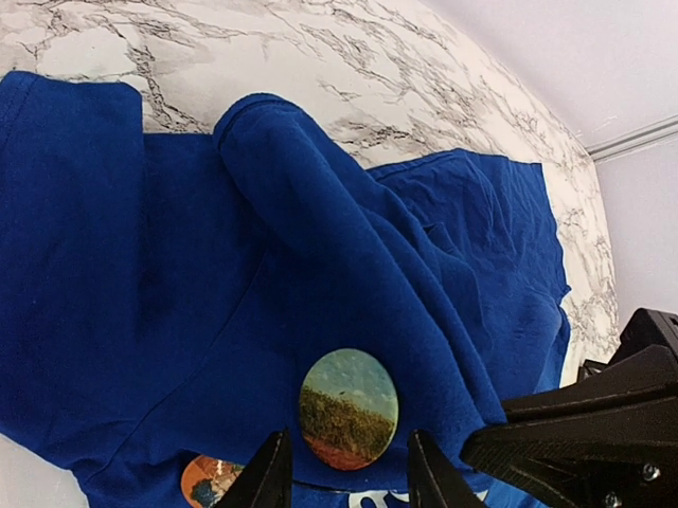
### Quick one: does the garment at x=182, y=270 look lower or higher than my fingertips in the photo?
Higher

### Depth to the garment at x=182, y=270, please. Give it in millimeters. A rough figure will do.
151mm

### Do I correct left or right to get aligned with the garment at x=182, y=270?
Left

